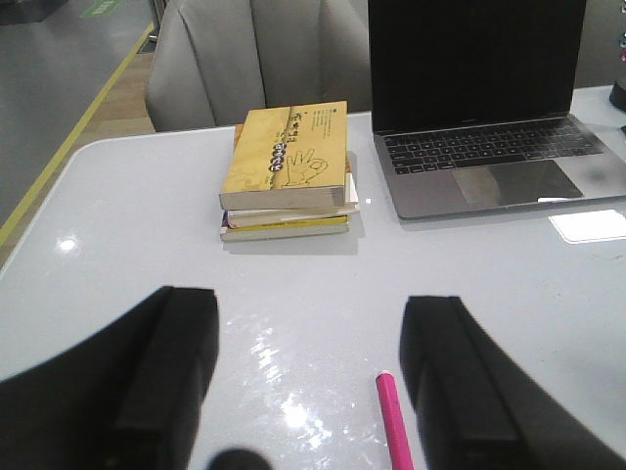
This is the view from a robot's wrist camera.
- distance from camera to pixel (102, 448): 7.1 cm
- camera proximity pixel (313, 214) vs pixel (315, 373): pixel (315, 373)
- pixel (315, 373) to pixel (349, 272) dist: 12.6 cm
- distant one of pixel (345, 358), pixel (349, 272): pixel (349, 272)
- pixel (562, 300) vs pixel (3, 281) closest: pixel (562, 300)
